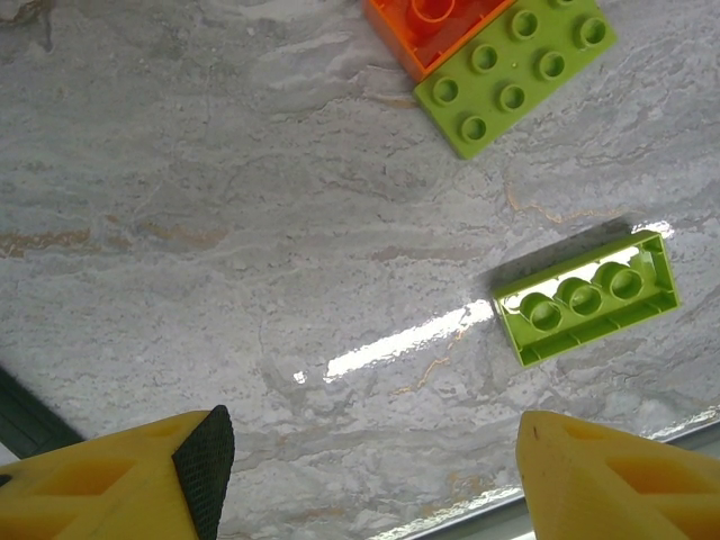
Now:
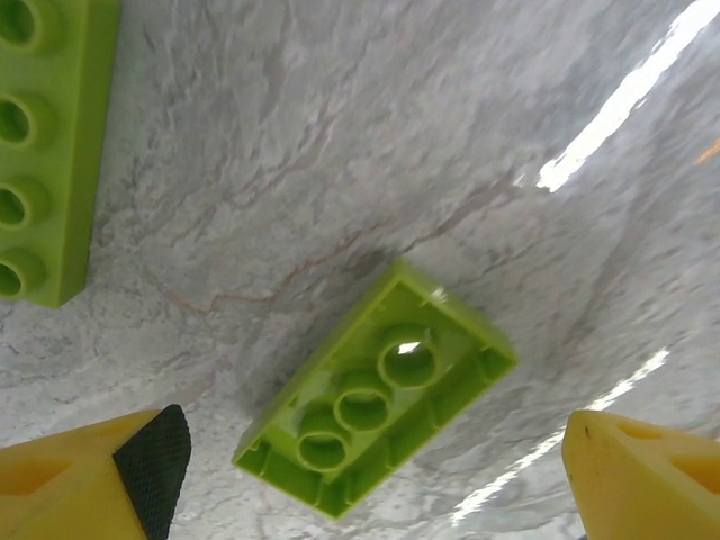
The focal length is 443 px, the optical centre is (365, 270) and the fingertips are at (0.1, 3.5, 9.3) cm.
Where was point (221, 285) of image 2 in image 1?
[538, 199]
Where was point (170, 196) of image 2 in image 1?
[551, 139]
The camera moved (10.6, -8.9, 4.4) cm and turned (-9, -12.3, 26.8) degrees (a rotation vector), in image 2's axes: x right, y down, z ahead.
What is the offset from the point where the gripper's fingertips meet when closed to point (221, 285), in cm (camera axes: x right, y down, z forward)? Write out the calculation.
Match in image 1: (538, 199)
Lens distortion: small
Without the rotation = (538, 199) rotated by (9, 12.3, -26.8) degrees = (590, 7)
Parallax in x = 590 - 221 = 369 px
Pixels from centre = 590 - 365 = 225 px
Depth = (focal length * move right - pixels from centre * move ahead) / parallax = (443 * 10.6 - 225 * 4.4) / 369 = (4695.8 - 990) / 369 = 3705.8 / 369 = 10.0 cm
Right of the camera = (x - centre x) * depth / focal length = (221 - 365) * 10.0 / 443 = -3.3 cm
Down from the camera = (y - centre y) * depth / focal length = (285 - 270) * 10.0 / 443 = 0.3 cm
Offset = (right, down, depth) - fingertips = (-3.3, 0.3, 10.0) - (0.1, 3.5, 9.3) = (-3.4, -3.2, 0.7) cm
Would the fingertips close on that exact spot? no
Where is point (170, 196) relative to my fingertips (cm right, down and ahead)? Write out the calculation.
Match in image 1: (551, 139)
Lens distortion: small
Without the rotation = (551, 139) rotated by (9, 12.3, -26.8) degrees = (576, -69)
Parallax in x = 576 - 170 = 406 px
Pixels from centre = 576 - 365 = 211 px
Depth = (focal length * move right - pixels from centre * move ahead) / parallax = (443 * 10.6 - 211 * 4.4) / 406 = (4695.8 - 928.4) / 406 = 3767.4 / 406 = 9.3 cm
Right of the camera = (x - centre x) * depth / focal length = (170 - 365) * 9.3 / 443 = -4.1 cm
Down from the camera = (y - centre y) * depth / focal length = (196 - 270) * 9.3 / 443 = -1.6 cm
Offset = (right, down, depth) - fingertips = (-4.1, -1.6, 9.3) - (0.1, 3.5, 9.3) = (-4.2, -5.1, 0.0) cm
Would the fingertips close on that exact spot? no
